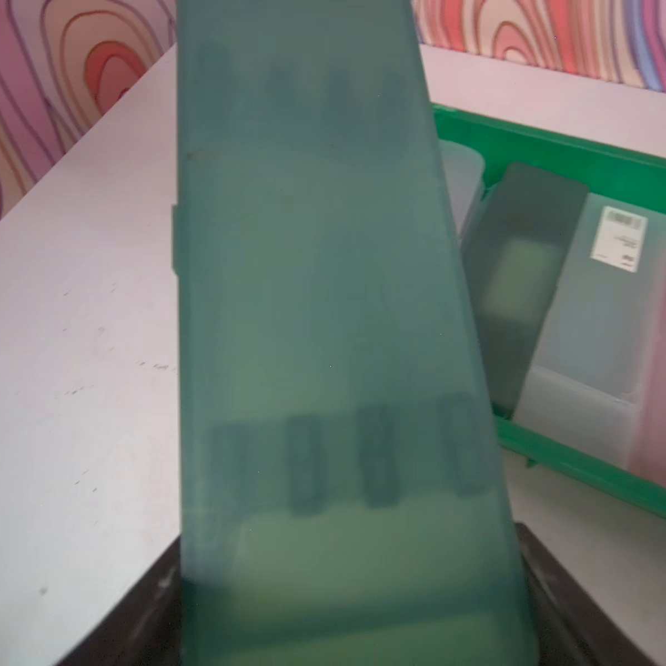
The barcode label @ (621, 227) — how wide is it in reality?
About 1.4 inches

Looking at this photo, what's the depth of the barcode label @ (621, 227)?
About 12.3 inches

